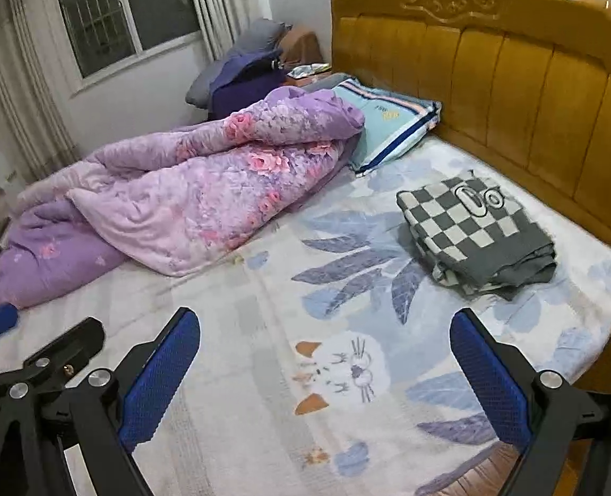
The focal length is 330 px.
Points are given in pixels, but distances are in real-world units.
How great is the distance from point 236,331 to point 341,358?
0.811ft

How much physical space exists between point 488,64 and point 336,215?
67.1 cm

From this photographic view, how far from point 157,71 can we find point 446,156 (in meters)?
2.813

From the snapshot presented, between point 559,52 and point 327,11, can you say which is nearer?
point 559,52

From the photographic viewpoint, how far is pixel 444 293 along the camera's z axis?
68.0 centimetres

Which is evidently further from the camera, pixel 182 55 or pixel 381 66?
pixel 182 55

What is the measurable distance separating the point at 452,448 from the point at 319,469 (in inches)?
8.99

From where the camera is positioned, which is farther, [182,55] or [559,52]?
[182,55]

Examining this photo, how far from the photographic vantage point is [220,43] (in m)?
2.539

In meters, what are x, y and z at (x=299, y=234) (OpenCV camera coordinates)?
(-0.018, -0.037, 0.928)

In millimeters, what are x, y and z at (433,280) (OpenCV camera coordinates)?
(293, 78, 713)

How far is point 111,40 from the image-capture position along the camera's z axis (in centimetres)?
223.3

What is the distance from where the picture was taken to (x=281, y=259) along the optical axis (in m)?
0.869

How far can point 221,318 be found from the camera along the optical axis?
2.486ft

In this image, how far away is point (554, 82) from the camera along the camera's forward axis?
1.895ft

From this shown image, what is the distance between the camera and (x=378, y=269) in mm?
774

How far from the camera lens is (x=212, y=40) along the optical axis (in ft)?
8.178

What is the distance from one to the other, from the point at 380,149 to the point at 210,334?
792 millimetres

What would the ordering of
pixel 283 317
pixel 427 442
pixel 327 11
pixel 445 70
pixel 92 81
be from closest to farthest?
1. pixel 427 442
2. pixel 283 317
3. pixel 445 70
4. pixel 327 11
5. pixel 92 81

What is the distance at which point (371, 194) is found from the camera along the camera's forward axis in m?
0.991

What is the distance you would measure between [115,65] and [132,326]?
2.829 m

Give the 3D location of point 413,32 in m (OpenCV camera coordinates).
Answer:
(0.406, -0.820, 1.003)

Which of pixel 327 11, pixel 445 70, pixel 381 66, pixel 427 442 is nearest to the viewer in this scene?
pixel 427 442
